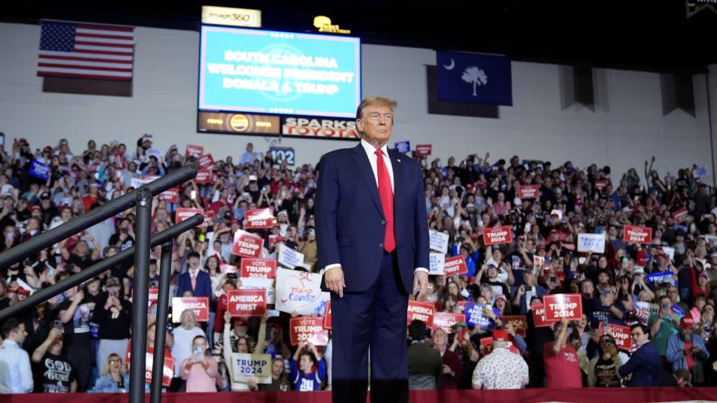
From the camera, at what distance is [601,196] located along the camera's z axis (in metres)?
14.5

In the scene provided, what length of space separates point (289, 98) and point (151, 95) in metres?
3.06

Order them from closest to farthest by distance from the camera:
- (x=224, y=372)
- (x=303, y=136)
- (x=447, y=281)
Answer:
(x=224, y=372) < (x=447, y=281) < (x=303, y=136)

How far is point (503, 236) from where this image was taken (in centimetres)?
1002

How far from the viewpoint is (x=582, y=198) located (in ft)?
45.7

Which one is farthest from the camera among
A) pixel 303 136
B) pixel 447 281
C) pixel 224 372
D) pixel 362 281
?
pixel 303 136

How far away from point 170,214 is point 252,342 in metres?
3.48

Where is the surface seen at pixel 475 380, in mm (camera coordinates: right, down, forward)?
(1073, 1650, 6605)

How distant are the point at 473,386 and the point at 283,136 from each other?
9.80 metres

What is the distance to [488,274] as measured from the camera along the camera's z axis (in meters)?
9.04

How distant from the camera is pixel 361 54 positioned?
1659cm

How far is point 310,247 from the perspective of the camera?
377 inches

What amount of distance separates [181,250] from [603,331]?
4.99 m

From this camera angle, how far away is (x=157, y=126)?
15.2 metres

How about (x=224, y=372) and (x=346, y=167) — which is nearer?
(x=346, y=167)

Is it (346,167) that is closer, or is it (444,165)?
(346,167)

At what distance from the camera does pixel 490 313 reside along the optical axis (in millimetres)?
7988

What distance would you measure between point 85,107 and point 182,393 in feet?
39.9

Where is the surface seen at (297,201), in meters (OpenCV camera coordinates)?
(-0.94, 0.01, 11.09)

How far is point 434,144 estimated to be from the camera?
16797mm

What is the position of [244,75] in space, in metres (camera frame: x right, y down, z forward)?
(-2.31, -2.57, 14.60)

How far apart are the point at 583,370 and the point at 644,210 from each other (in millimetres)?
6304
